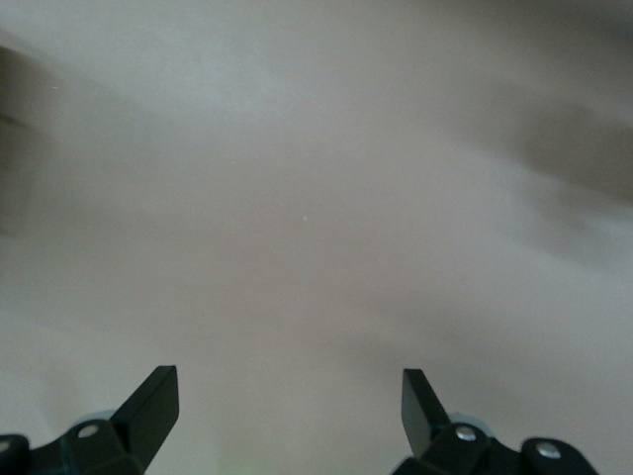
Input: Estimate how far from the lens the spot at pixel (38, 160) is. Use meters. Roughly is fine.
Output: 0.57m.
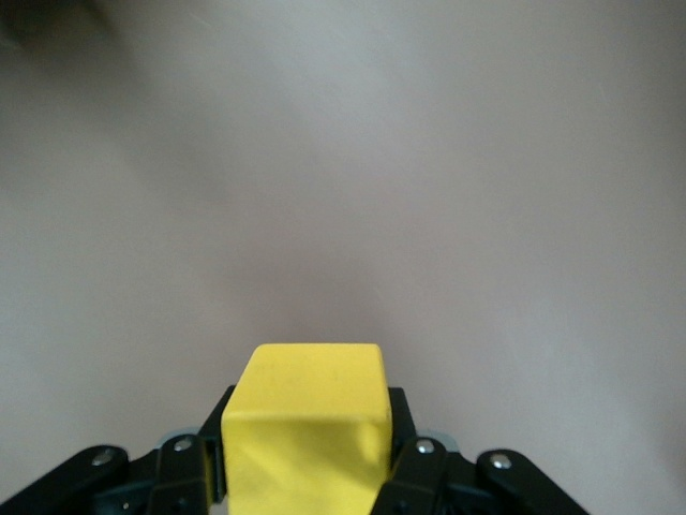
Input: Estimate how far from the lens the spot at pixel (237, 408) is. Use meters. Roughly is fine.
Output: 0.12m.
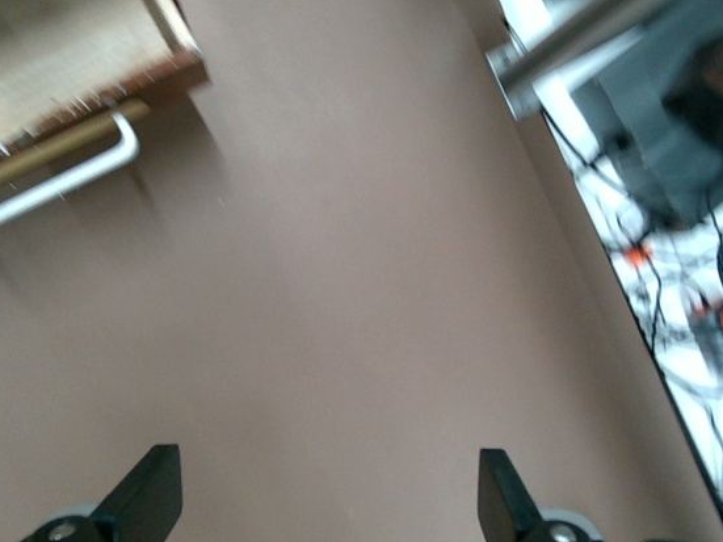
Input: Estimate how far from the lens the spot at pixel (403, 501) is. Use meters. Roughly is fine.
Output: 0.63m.
